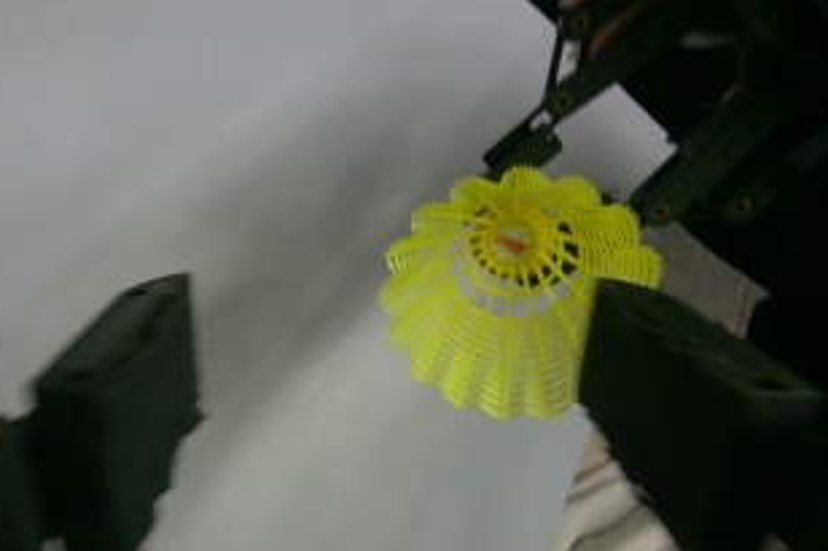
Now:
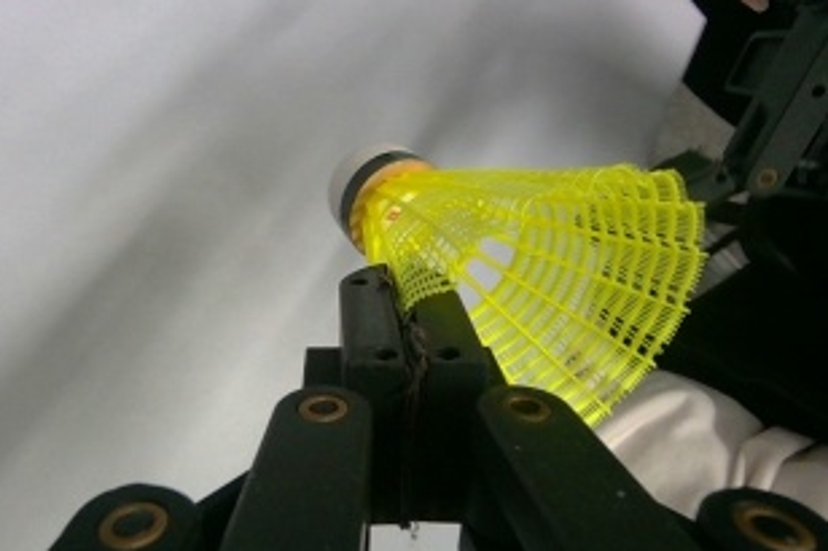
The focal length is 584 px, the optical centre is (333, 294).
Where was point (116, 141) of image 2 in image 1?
[141, 224]
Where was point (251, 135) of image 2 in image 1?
[266, 228]
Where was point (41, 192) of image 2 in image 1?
[66, 265]
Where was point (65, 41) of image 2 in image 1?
[105, 138]
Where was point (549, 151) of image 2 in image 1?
hidden
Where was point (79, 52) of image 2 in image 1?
[116, 147]
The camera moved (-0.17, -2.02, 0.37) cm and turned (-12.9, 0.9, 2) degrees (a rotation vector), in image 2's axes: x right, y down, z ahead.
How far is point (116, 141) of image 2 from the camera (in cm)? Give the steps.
In image 1: (141, 224)
Lens distortion: small
Corrected for the turn = (141, 224) rotated by (12.9, -0.9, -2) degrees = (115, 91)
Shift in y = 91 - 141 = -50 px
Pixels from centre = 91 - 294 = -203 px
Depth = (focal length * move down - pixels from centre * move ahead) / shift = (584 * (-2.02) - (-203) * 0.37) / (-50) = (-1179.68 - (-75.11)) / (-50) = -1104.57 / (-50) = 22.1 cm
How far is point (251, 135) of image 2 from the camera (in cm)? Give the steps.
In image 1: (266, 228)
Lens distortion: small
Corrected for the turn = (266, 228) rotated by (12.9, -0.9, -2) degrees = (248, 91)
Shift in y = 91 - 135 = -44 px
Pixels from centre = 91 - 294 = -203 px
Depth = (focal length * move down - pixels from centre * move ahead) / shift = (584 * (-2.02) - (-203) * 0.37) / (-44) = (-1179.68 - (-75.11)) / (-44) = -1104.57 / (-44) = 25.1 cm
